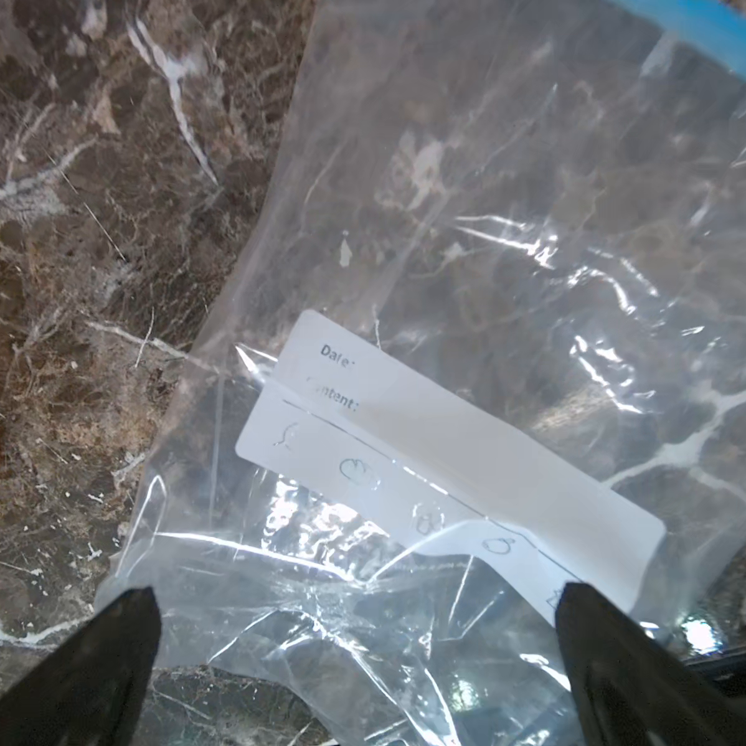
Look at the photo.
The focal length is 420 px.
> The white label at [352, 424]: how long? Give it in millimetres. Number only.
138
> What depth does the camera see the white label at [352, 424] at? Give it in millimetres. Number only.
146
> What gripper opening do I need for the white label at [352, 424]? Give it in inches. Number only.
2.0
